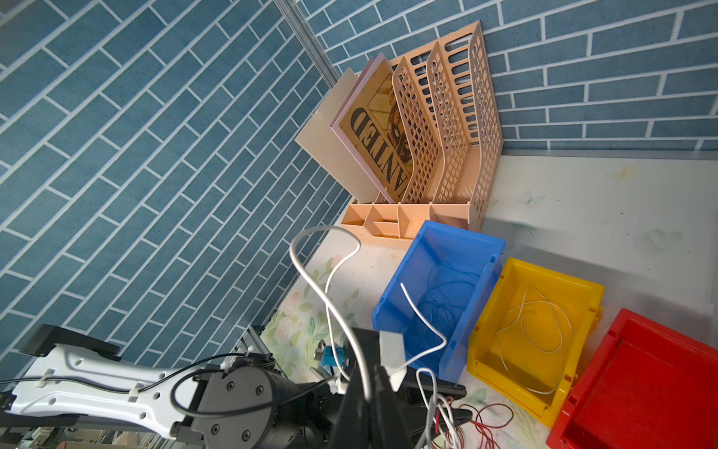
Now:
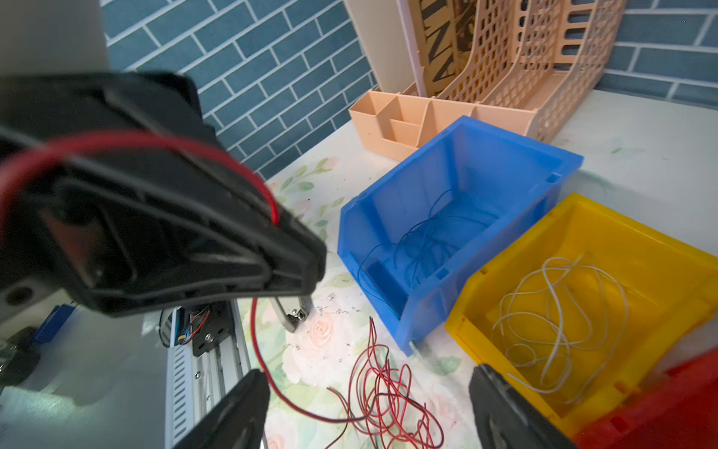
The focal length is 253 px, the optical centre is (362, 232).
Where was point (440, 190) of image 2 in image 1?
[429, 268]
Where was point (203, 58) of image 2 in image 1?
[221, 227]
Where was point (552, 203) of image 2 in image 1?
[499, 269]
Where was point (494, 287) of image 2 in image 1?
[487, 333]
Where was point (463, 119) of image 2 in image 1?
[427, 223]
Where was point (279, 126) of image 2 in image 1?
[285, 245]
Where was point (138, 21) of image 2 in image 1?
[174, 225]
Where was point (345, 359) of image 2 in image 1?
hidden
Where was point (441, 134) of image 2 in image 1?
[417, 237]
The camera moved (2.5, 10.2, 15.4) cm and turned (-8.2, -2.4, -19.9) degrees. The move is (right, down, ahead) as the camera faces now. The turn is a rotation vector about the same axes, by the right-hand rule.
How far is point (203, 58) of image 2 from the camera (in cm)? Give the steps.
Match in image 1: (221, 227)
Lens distortion: small, but non-square pixels can throw off triangulation
Depth by eye ≈ 51.5 cm
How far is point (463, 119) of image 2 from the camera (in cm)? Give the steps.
Match in image 1: (427, 223)
Lens distortion: small, but non-square pixels can throw off triangulation
Depth by eye ≈ 33.0 cm
